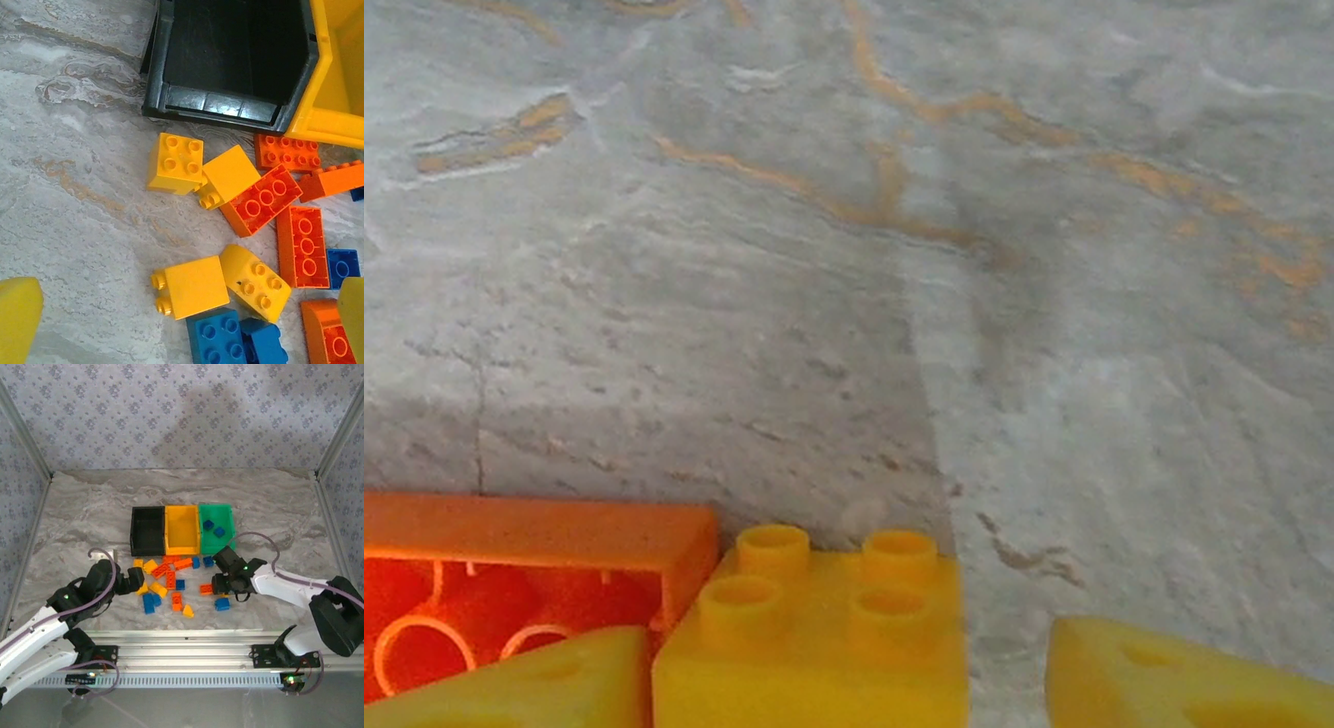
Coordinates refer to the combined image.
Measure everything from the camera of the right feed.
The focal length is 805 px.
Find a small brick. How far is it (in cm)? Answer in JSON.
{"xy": [810, 698], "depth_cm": 7.7}
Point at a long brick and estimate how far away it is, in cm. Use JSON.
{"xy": [430, 614], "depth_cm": 9.5}
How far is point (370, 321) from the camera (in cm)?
11.2
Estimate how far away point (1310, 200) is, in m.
0.096
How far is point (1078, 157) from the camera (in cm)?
9.8
